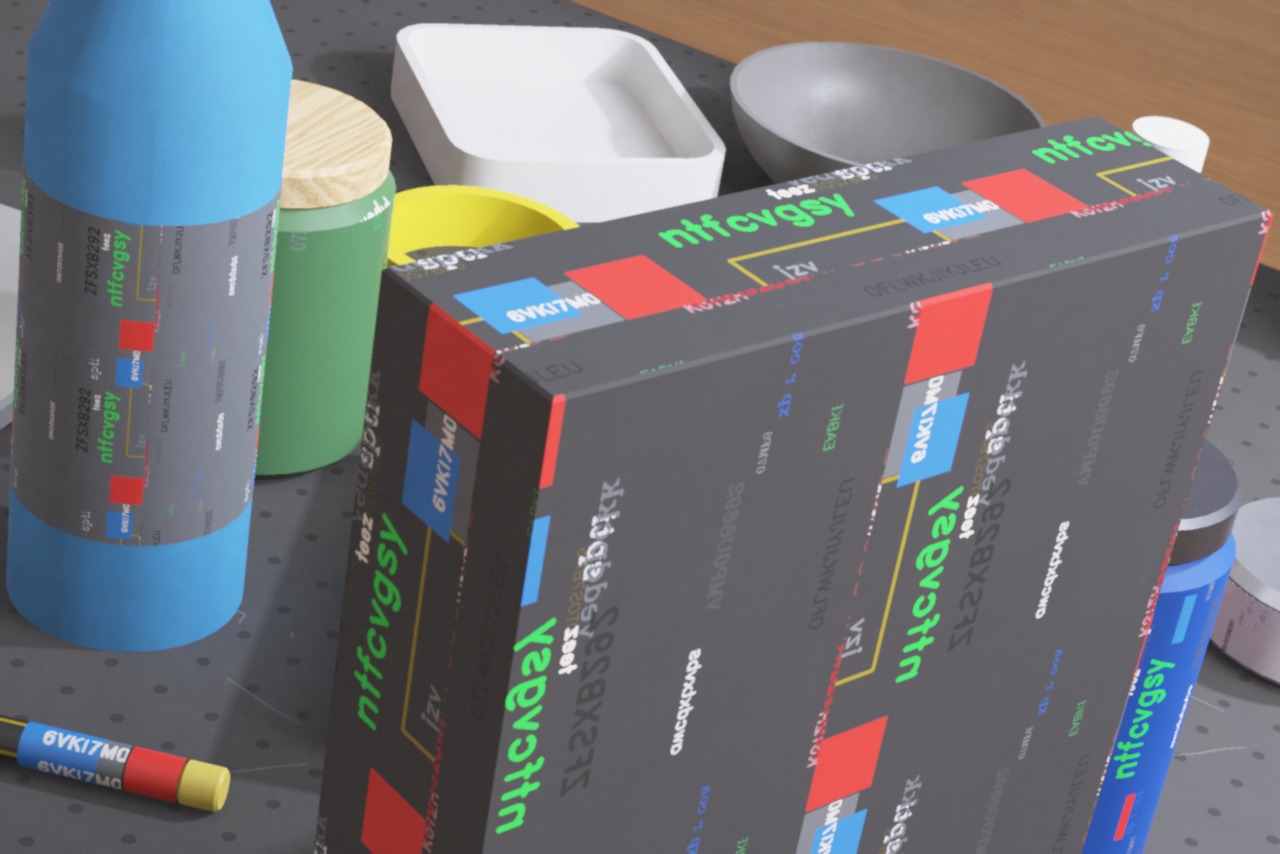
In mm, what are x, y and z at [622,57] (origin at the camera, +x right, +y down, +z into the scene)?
(-8, -176, 1280)

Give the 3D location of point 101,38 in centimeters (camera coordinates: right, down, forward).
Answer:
(-15.0, -10.8, 75.1)

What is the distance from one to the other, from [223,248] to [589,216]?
391 mm

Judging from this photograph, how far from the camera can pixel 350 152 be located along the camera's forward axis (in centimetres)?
90.1

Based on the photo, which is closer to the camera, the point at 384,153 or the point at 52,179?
the point at 52,179

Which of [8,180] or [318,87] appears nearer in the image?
[318,87]

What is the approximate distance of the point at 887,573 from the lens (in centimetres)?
56.0

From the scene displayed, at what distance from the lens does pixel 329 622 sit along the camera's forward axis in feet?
2.870

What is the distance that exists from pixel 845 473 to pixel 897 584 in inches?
1.63

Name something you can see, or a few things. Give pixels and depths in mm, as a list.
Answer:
- bowl (863,107): 1266 mm

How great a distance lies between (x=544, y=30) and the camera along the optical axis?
49.85 inches

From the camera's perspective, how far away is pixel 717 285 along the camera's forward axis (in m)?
0.515

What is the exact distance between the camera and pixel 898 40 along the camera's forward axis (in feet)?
12.607

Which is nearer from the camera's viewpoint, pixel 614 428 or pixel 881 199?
pixel 614 428

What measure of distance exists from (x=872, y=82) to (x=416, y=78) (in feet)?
0.724

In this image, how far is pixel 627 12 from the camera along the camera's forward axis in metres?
3.776

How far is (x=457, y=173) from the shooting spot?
1.144 meters

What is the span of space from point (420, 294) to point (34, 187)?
0.321 meters
